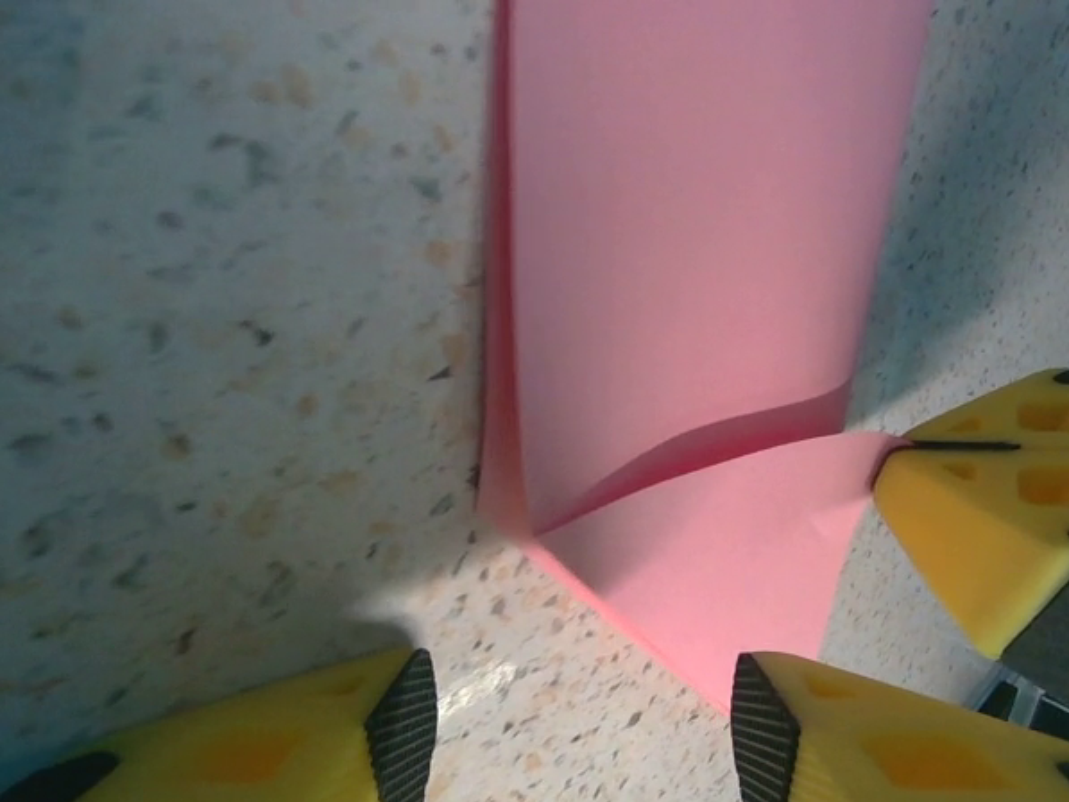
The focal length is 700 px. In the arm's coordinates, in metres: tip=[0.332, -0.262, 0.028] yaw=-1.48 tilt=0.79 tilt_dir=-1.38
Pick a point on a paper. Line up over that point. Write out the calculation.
Paper: pixel (699, 153)
Spot straight below the gripper: (507, 629)
Offset right in the picture ≈ 0.037 m
Offset up in the picture ≈ 0.065 m
Picture right, in the arm's axes = (cos(yaw), sin(yaw)) = (cos(-1.48), sin(-1.48)) = (0.091, -0.996)
Picture up, in the arm's axes = (-sin(yaw), cos(yaw)) = (0.996, 0.091)
Move = offset right * picture right + offset up * picture up = 0.037 * (0.091, -0.996) + 0.065 * (0.996, 0.091) = (0.068, -0.031) m
Target = tip + move = (0.332, -0.262) + (0.068, -0.031) = (0.400, -0.293) m
Length of the move = sqrt(0.068^2 + (-0.031)^2) = 0.075 m
Already lined up (within 0.02 m)? 0.075 >= 0.02, so no
